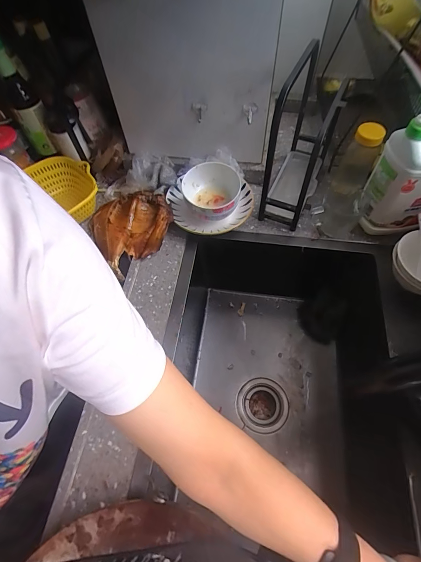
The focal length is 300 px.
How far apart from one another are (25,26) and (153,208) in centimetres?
40.3

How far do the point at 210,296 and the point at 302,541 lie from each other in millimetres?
563

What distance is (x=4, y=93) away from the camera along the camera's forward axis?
2.057 feet

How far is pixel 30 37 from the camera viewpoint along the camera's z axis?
57.1cm

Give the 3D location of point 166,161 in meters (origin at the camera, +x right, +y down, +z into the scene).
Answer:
(-0.098, -0.270, 0.677)

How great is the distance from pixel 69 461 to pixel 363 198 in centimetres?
65.1

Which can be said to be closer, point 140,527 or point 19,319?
point 19,319

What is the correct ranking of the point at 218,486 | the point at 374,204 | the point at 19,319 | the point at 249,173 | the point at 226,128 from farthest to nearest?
the point at 249,173 → the point at 226,128 → the point at 374,204 → the point at 218,486 → the point at 19,319

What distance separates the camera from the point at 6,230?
0.153 m

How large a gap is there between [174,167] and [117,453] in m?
0.555

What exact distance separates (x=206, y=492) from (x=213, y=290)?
552mm

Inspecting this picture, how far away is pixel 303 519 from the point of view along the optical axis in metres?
0.267

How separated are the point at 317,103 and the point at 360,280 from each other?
49.2 centimetres

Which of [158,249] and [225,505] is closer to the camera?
[225,505]

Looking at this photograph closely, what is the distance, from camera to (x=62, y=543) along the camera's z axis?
37.1 centimetres

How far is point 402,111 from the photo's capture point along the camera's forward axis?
2.071ft

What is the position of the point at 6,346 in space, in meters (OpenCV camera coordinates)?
(-0.110, 0.035, 0.167)

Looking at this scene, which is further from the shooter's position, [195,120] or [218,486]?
[195,120]

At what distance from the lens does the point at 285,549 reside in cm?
26.7

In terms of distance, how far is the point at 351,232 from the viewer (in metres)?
0.613

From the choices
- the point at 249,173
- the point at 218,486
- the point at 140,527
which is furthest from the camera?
the point at 249,173

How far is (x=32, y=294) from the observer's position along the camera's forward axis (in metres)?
0.162

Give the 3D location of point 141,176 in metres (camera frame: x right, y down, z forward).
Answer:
(-0.147, -0.224, 0.644)
